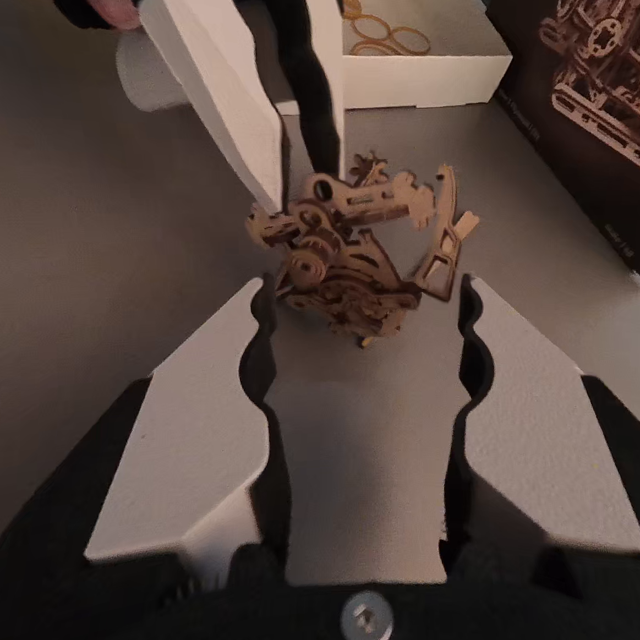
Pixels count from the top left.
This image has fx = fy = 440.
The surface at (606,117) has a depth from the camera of 219 mm.
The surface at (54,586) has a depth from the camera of 63 mm.
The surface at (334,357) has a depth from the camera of 185 mm.
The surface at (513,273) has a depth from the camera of 221 mm.
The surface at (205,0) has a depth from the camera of 123 mm.
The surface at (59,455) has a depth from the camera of 156 mm.
